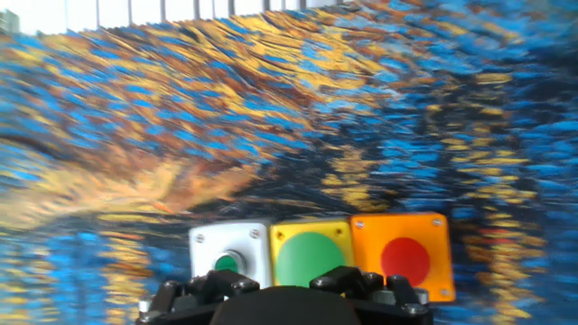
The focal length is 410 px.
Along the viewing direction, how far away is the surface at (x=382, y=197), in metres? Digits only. 0.385
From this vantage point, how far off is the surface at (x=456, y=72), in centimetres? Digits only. 37.6
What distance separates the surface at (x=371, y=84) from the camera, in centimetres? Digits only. 39.0
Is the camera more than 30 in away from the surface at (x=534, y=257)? No.
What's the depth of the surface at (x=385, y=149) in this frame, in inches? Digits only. 15.2
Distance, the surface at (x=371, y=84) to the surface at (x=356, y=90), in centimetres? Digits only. 1.6
